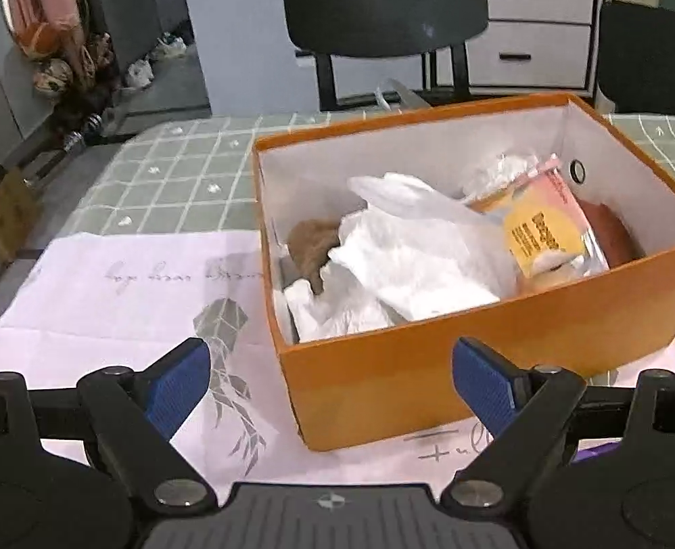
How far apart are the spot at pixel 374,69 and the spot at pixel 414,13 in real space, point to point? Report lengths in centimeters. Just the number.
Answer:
105.9
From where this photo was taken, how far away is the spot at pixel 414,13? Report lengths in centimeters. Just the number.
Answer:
89.3
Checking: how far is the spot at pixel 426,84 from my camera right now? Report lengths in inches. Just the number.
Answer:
77.9
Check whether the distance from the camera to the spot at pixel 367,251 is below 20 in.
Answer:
Yep
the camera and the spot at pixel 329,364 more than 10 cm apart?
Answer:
Yep
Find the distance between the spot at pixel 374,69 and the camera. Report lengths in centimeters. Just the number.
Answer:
190.6
